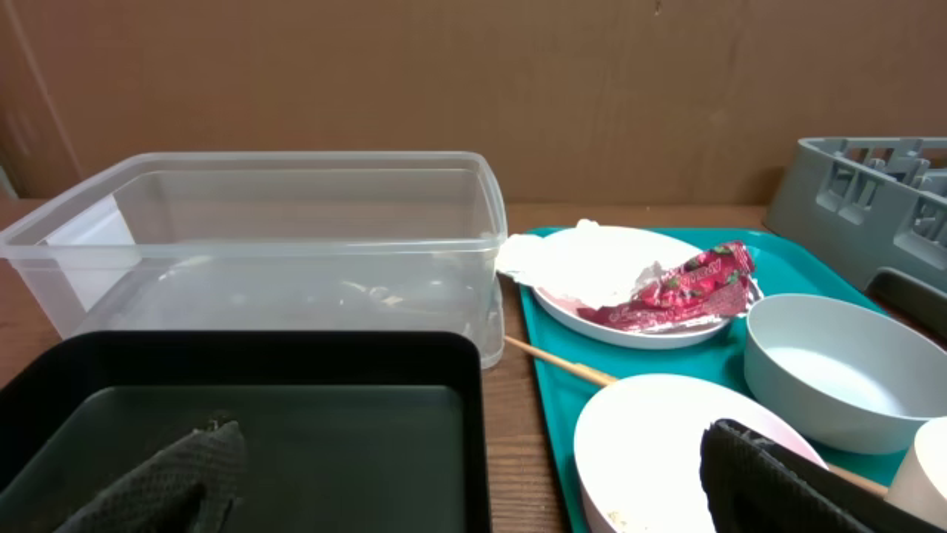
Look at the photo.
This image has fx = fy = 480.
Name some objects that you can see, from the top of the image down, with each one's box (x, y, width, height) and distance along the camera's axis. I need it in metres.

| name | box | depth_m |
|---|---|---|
| gray plastic basket | [765, 138, 182, 198] | 0.448 |
| clear plastic container | [0, 152, 508, 215] | 0.463 |
| crumpled white napkin | [496, 219, 167, 89] | 0.463 |
| white plate | [534, 227, 195, 122] | 0.486 |
| teal tray | [521, 229, 383, 304] | 0.489 |
| red candy wrapper | [577, 241, 178, 91] | 0.367 |
| white bowl | [744, 295, 203, 160] | 0.341 |
| black plastic tray | [0, 332, 490, 201] | 0.297 |
| wooden stick | [505, 336, 383, 161] | 0.324 |
| white bowl | [574, 375, 252, 158] | 0.271 |

